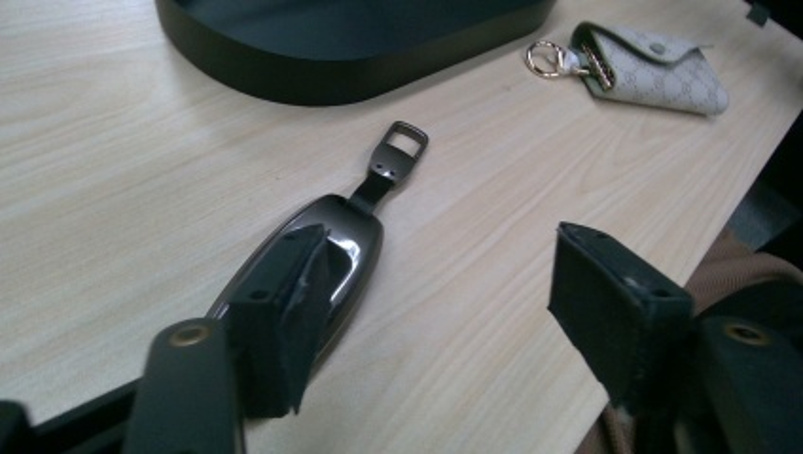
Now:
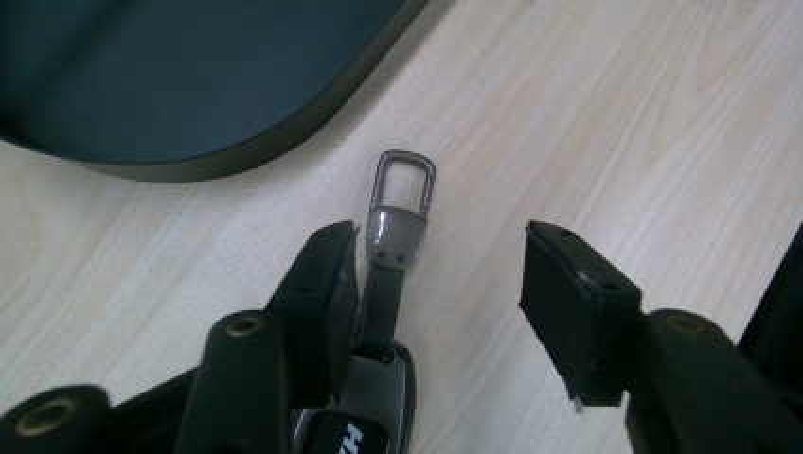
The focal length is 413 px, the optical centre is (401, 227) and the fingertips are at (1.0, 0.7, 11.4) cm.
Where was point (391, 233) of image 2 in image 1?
[389, 158]
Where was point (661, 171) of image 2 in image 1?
[590, 200]
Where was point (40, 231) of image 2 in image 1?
[151, 91]
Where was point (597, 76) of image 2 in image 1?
[546, 136]
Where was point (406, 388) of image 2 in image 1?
[371, 243]
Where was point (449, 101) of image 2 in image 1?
[446, 116]
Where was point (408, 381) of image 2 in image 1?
[374, 241]
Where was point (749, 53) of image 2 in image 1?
[649, 157]
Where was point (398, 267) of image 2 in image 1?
[388, 178]
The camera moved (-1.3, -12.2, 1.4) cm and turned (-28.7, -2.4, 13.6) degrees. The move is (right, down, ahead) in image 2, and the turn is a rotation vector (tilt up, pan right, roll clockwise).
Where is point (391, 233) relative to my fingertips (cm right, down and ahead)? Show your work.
Match in image 1: (389, 158)
Lens distortion: small
Corrected for the turn = (389, 158) rotated by (28.7, 2.4, -13.6) degrees = (357, -91)
Parallax in y = -91 - 233 = -324 px
Pixels from centre = -91 - 227 = -318 px
Depth = (focal length × move down - pixels from centre × move ahead) / parallax = (413 × (-12.2) - (-318) × 1.4) / (-324) = (-5038.6 - (-445.2)) / (-324) = -4593.4 / (-324) = 14.2 cm
Right of the camera = (x - centre x) × depth / focal length = (391 - 401) × 14.2 / 413 = -0.3 cm
Down from the camera = (y - centre y) × depth / focal length = (233 - 227) × 14.2 / 413 = 0.2 cm
From the fingertips = (right, down, depth) - fingertips = (-0.3, 0.2, 14.2) - (1.0, 0.7, 11.4) = (-1.3, -0.5, 2.8) cm
Between the fingers? no
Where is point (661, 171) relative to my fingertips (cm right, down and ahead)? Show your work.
Match in image 1: (590, 200)
Lens distortion: small
Corrected for the turn = (590, 200) rotated by (28.7, 2.4, -13.6) degrees = (613, -100)
Parallax in y = -100 - 171 = -271 px
Pixels from centre = -100 - 227 = -327 px
Depth = (focal length × move down - pixels from centre × move ahead) / parallax = (413 × (-12.2) - (-327) × 1.4) / (-271) = (-5038.6 - (-457.8)) / (-271) = -4580.8 / (-271) = 16.9 cm
Right of the camera ≈ 10.8 cm
Down from the camera ≈ -2.3 cm
From the fingertips = (right, down, depth) - fingertips = (10.8, -2.3, 16.9) - (1.0, 0.7, 11.4) = (9.8, -3.0, 5.5) cm
Between the fingers? no
